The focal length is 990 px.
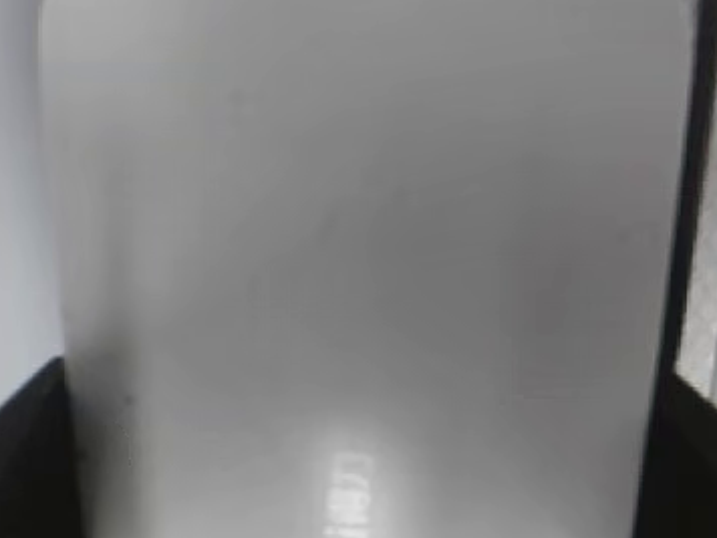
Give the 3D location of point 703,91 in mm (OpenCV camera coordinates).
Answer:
(39, -20, 111)

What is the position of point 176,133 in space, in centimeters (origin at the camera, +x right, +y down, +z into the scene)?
(-1.6, -1.2, 8.7)

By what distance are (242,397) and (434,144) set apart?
3.1 cm

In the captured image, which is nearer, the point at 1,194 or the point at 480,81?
the point at 480,81

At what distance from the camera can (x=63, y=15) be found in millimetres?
85

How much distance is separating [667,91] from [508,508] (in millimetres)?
43

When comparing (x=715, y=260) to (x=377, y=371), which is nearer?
(x=377, y=371)

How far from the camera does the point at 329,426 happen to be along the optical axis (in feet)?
0.318

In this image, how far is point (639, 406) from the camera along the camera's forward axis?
9.9 centimetres

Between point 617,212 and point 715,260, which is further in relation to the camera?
point 715,260

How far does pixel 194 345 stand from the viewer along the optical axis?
0.310ft

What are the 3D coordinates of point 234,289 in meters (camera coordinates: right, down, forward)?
(-0.012, 0.002, 0.092)

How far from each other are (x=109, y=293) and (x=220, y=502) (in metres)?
0.024

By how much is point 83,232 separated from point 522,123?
41mm

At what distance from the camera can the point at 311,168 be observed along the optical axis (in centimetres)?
8.7

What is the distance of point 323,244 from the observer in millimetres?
90

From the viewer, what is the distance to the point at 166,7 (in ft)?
0.273

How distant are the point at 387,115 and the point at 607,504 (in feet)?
0.148

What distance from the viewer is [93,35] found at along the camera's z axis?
0.085m

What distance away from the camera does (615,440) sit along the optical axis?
0.097 meters
